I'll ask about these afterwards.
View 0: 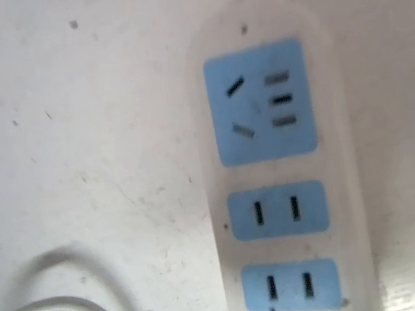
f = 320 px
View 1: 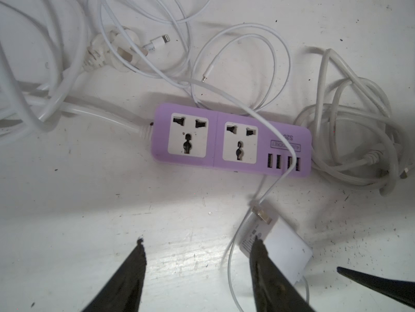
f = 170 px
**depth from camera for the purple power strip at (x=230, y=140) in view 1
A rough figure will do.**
0.16 m

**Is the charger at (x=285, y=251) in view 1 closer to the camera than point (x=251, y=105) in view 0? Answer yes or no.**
No

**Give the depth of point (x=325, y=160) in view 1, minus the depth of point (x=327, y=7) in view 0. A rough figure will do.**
0.11 m

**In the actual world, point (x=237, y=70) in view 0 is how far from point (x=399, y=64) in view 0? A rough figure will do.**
0.06 m

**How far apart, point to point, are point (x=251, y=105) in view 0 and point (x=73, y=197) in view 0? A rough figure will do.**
0.12 m

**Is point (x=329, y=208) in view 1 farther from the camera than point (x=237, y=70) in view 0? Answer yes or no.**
Yes

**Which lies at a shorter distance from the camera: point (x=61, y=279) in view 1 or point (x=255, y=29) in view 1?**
Point (x=61, y=279) in view 1

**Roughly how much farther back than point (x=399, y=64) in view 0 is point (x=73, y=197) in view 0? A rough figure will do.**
0.08 m

